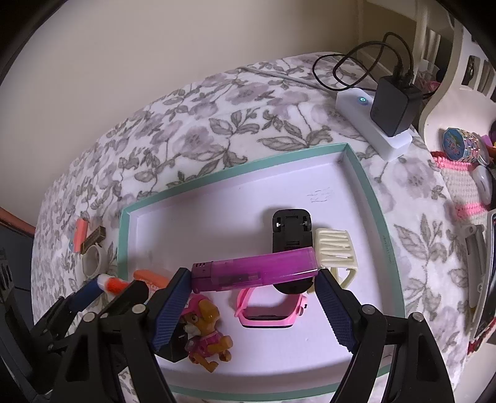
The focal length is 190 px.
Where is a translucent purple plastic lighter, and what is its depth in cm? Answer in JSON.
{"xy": [278, 267], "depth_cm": 11.0}
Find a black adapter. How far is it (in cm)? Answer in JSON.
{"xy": [395, 107], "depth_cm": 12.7}
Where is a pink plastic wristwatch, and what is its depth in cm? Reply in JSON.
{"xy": [262, 321], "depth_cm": 14.5}
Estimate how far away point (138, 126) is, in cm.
33.4
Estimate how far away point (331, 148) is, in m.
0.179
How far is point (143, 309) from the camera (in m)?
0.066
